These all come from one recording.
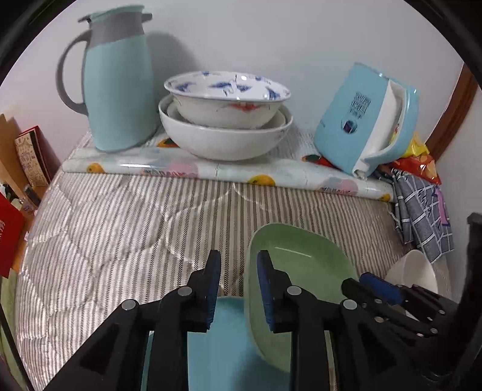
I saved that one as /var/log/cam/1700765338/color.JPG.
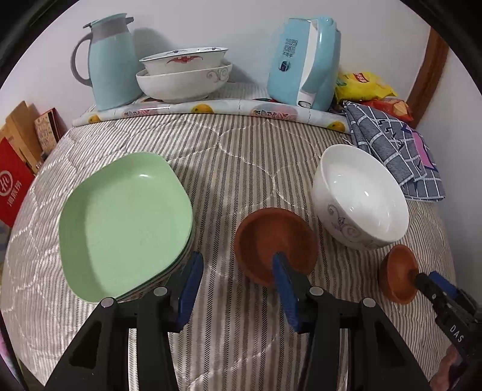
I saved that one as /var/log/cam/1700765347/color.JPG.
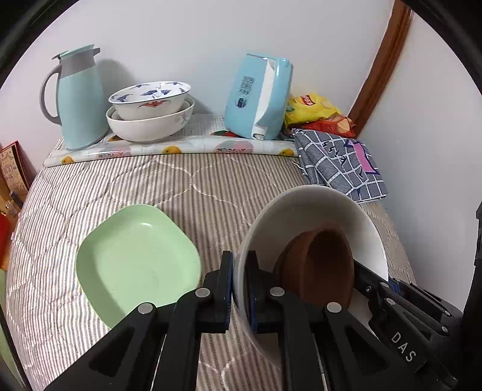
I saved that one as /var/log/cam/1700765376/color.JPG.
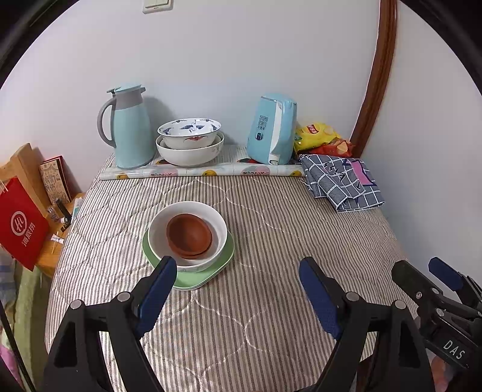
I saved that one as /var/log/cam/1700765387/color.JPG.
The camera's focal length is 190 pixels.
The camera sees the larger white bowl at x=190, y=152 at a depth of forty-two centimetres.
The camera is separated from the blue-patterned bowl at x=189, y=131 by fifty-four centimetres.
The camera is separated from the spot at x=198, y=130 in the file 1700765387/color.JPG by fifty-four centimetres.
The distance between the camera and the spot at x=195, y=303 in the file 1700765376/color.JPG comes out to seven centimetres.
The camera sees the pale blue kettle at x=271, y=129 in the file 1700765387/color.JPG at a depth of forty-seven centimetres.
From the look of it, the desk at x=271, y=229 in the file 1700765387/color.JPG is thirty-nine centimetres from the camera.
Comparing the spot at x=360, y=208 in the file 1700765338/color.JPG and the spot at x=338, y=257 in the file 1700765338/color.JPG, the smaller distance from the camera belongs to the spot at x=338, y=257 in the file 1700765338/color.JPG.
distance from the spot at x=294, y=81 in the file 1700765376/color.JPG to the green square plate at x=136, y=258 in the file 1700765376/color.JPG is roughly fifty-eight centimetres
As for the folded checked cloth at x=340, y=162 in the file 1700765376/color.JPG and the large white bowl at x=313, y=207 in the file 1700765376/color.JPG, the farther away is the folded checked cloth.
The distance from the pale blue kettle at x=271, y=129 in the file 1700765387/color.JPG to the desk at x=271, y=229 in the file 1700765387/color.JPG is twenty-seven centimetres.
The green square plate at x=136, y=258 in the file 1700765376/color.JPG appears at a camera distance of twenty centimetres.
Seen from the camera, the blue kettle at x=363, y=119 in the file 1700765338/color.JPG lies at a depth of twenty-three centimetres.
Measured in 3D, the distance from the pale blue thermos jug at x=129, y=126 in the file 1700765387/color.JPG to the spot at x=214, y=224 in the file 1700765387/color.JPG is thirty-six centimetres.
